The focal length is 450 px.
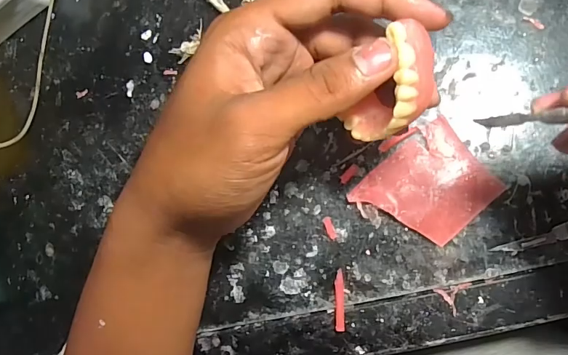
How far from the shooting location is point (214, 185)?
16.8cm

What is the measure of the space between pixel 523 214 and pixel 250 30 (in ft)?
0.598

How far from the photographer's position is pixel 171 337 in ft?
0.753

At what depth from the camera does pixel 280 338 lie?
271 mm

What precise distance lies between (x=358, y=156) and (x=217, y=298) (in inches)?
4.95

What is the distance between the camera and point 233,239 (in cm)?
27.9

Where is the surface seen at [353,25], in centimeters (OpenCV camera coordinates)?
(2.9, -7.1, 19.7)

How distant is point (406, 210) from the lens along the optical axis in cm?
24.8

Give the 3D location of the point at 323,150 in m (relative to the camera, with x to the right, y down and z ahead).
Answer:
(0.023, -0.016, 0.267)

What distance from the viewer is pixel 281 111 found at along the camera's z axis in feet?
0.534

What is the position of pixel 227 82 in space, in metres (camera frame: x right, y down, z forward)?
(-0.023, -0.038, 0.175)

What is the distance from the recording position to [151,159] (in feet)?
0.597

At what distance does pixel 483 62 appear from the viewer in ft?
0.804

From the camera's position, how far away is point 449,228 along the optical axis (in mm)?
243
